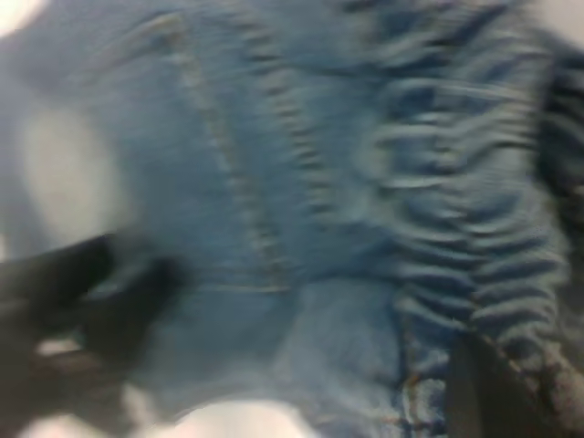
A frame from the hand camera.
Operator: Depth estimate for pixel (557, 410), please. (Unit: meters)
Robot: 0.109 m
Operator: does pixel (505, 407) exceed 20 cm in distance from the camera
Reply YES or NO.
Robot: NO
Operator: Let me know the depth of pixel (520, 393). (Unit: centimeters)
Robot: 12.4 cm
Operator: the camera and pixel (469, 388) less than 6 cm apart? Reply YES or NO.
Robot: NO
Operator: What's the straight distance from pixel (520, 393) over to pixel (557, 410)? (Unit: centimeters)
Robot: 1.5 cm
